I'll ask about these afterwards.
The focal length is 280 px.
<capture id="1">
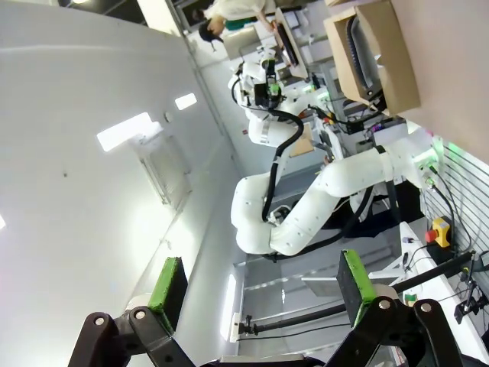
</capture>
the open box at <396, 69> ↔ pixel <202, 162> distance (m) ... 4.11
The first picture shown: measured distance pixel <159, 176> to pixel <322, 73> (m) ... 1.95
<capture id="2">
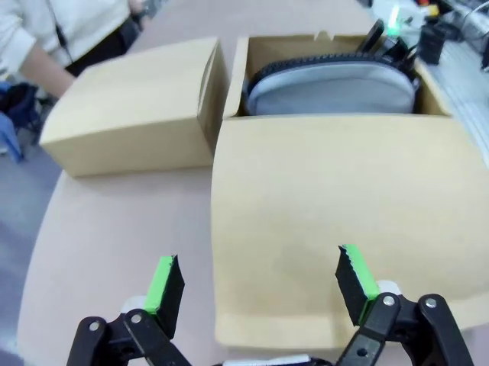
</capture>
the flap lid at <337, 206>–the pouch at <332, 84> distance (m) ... 0.17
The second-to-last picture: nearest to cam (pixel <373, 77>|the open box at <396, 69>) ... open box at <396, 69>
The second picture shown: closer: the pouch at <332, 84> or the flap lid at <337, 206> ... flap lid
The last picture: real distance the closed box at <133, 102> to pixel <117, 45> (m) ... 0.50
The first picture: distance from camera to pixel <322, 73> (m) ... 2.14
